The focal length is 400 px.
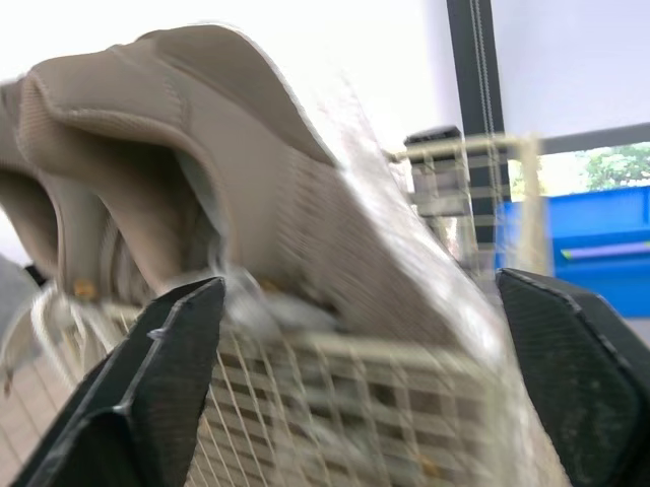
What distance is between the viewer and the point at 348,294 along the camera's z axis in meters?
0.119

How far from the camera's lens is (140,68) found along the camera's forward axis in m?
0.107

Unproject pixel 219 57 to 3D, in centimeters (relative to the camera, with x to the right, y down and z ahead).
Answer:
(-2.9, -5.4, 11.4)

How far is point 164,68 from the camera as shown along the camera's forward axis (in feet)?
0.360

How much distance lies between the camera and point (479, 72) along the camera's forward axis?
2.252 feet

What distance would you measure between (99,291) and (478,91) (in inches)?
28.02

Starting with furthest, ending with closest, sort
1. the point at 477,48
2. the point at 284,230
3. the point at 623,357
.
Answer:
1. the point at 477,48
2. the point at 284,230
3. the point at 623,357

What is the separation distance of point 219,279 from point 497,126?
0.732 metres

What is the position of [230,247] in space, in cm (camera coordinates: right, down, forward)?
(-2.6, 0.1, 11.3)

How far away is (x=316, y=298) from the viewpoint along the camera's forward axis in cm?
12.2

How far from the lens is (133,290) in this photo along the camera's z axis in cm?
16.0

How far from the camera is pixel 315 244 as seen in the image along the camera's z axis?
11.8 centimetres

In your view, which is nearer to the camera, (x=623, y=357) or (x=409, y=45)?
(x=623, y=357)

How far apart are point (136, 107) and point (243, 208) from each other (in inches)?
1.50

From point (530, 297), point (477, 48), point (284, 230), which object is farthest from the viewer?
point (477, 48)

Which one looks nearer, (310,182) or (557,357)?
(557,357)

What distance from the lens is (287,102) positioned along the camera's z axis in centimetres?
11.5

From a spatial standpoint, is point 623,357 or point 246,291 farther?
point 246,291

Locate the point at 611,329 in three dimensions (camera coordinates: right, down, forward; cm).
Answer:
(4.9, 1.4, 6.6)

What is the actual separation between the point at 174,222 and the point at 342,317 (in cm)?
6.2

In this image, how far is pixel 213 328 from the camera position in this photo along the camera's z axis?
0.093 metres

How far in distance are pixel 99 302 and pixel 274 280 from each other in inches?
3.60
